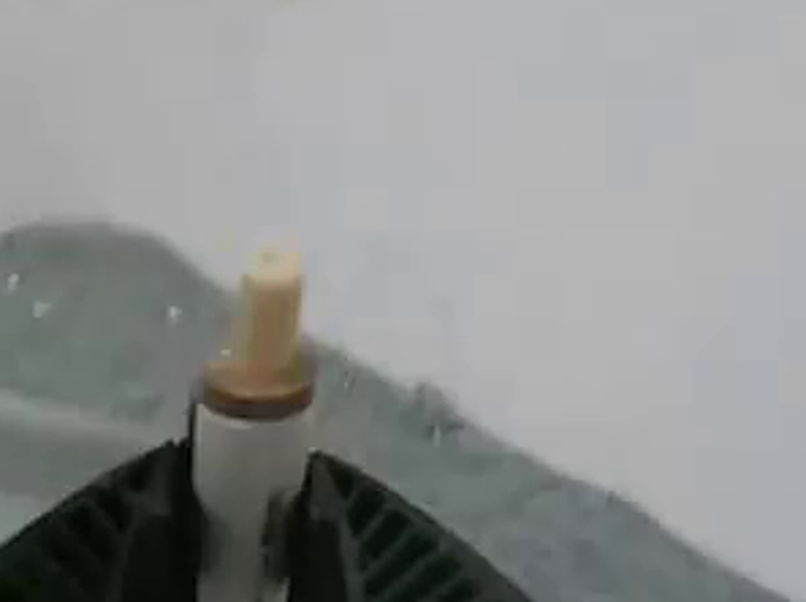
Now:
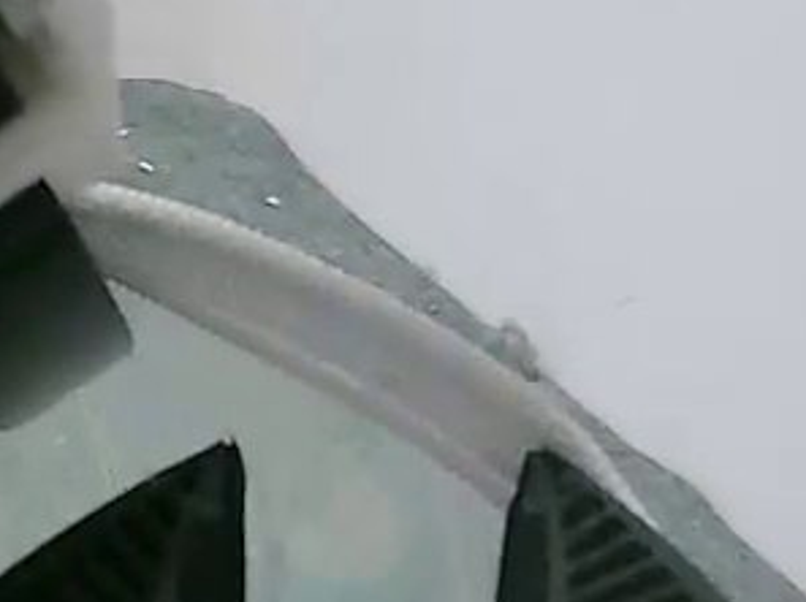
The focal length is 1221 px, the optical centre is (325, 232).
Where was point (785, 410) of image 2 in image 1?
[692, 412]
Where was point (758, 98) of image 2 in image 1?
[587, 126]
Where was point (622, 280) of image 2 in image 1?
[515, 325]
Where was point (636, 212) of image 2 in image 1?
[510, 258]
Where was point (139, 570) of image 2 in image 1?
on the gripper
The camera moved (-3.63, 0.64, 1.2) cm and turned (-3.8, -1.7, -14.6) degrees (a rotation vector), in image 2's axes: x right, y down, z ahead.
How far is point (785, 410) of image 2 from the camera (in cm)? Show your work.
Same point in image 1: (692, 412)
Lens distortion: small
Without the rotation = (692, 412) rotated by (3.8, 1.7, 14.6) degrees = (680, 423)
Shift in x = 680 - 785 = -105 px
Pixels from centre = 680 - 325 = 355 px
Depth = (focal length · move right - pixels from centre · move ahead) / shift = (1221 · (-3.63) - 355 · 1.2) / (-105) = (-4432.23 - 426) / (-105) = -4858.23 / (-105) = 46.3 cm
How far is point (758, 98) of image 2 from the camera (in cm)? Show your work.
Same point in image 1: (587, 126)
Lens distortion: small
Without the rotation = (587, 126) rotated by (3.8, 1.7, 14.6) degrees = (655, 119)
Shift in x = 655 - 758 = -103 px
Pixels from centre = 655 - 325 = 330 px
Depth = (focal length · move right - pixels from centre · move ahead) / shift = (1221 · (-3.63) - 330 · 1.2) / (-103) = (-4432.23 - 396) / (-103) = -4828.23 / (-103) = 46.9 cm
